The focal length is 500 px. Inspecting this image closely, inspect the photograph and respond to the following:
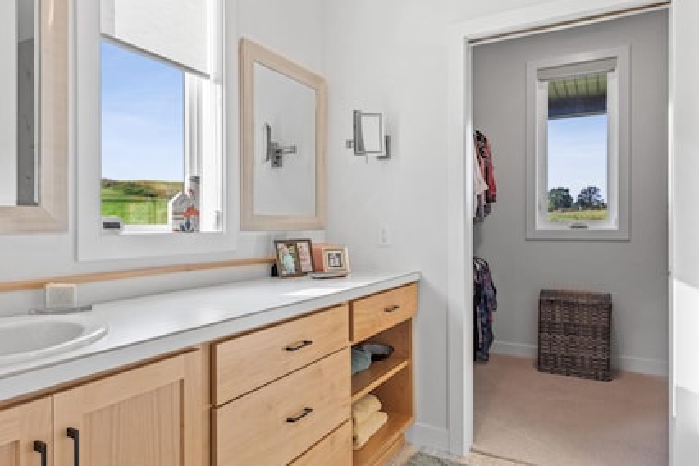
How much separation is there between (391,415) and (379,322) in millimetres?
678

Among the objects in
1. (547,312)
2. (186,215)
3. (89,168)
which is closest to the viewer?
(89,168)

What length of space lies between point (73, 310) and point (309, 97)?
1.76 metres

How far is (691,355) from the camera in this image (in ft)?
6.91

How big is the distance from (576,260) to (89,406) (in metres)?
3.85

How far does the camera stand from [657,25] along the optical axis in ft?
12.0

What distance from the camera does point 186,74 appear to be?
2037mm

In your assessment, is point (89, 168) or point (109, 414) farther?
point (89, 168)

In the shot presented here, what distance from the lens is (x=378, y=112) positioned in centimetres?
274

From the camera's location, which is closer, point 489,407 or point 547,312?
point 489,407

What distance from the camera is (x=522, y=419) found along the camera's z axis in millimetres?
2978

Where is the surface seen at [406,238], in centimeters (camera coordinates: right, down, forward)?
(30, 3, 268)

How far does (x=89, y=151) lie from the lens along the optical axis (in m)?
1.57

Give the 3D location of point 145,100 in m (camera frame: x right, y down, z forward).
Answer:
(-0.80, -0.51, 1.85)

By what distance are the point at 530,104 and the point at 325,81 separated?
2076mm

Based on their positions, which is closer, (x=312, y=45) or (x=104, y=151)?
(x=104, y=151)

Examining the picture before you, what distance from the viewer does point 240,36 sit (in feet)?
7.42

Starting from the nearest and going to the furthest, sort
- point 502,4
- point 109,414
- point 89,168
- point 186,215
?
1. point 109,414
2. point 89,168
3. point 186,215
4. point 502,4

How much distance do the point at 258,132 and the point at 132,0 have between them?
2.72ft

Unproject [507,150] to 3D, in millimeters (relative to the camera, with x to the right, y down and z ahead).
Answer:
(1323, -706, 4258)

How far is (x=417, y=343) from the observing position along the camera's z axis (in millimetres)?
2674

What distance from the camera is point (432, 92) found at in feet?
8.48

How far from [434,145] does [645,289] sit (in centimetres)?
230
